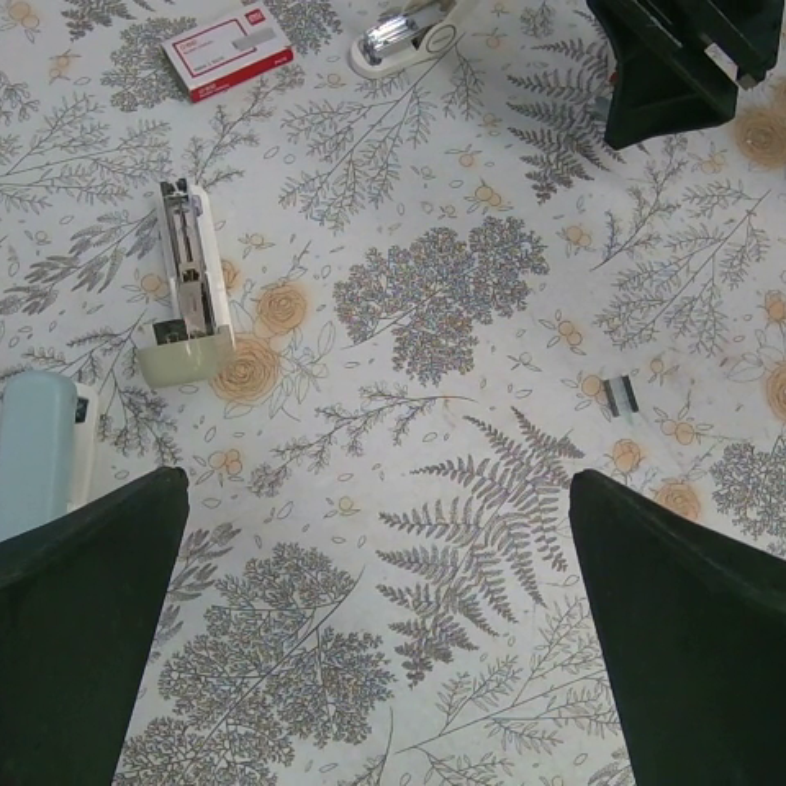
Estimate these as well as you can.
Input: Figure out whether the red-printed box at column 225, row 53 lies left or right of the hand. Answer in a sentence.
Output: Relative to my fingers, the red-printed box at column 225, row 53 is on my left.
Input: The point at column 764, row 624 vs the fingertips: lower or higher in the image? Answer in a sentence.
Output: In the image, the point at column 764, row 624 appears lower than the fingertips.
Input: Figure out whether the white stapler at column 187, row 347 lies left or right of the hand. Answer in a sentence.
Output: Relative to my fingers, the white stapler at column 187, row 347 is on my left.
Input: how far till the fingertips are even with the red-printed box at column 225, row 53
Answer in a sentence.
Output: The approach depth from the fingertips to the red-printed box at column 225, row 53 is about 317 mm.
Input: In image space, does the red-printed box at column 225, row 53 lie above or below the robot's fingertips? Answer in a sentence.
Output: The red-printed box at column 225, row 53 appears above the robot's fingertips in the shot.
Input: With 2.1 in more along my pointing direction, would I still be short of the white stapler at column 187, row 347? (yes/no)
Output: yes
